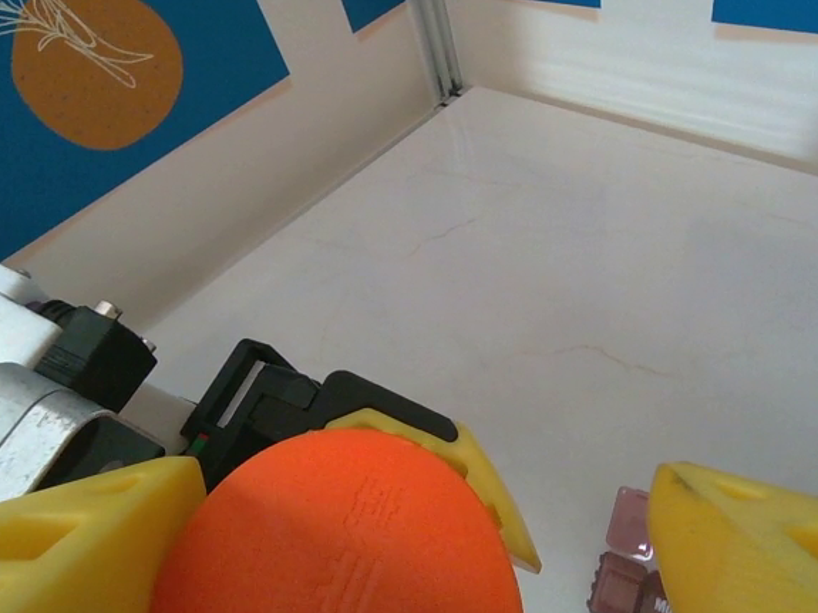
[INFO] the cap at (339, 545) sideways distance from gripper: 1.2 cm left
